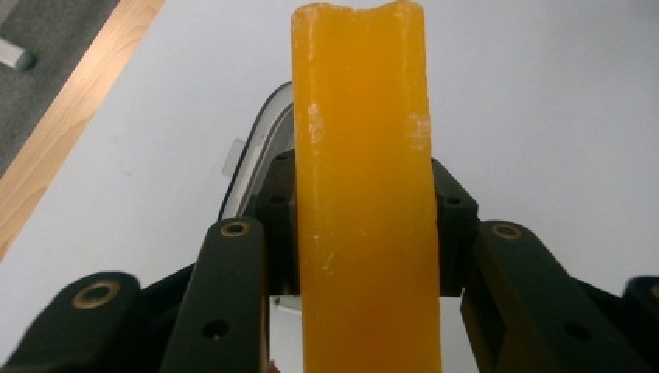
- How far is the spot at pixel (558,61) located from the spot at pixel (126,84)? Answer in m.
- 0.331 m
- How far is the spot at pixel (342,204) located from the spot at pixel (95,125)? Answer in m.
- 0.272 m
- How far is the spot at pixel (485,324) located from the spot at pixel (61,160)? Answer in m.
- 0.344 m
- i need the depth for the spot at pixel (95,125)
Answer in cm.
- 26.6 cm
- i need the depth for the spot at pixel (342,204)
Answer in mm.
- 78 mm
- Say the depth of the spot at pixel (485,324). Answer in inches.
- 2.8 in
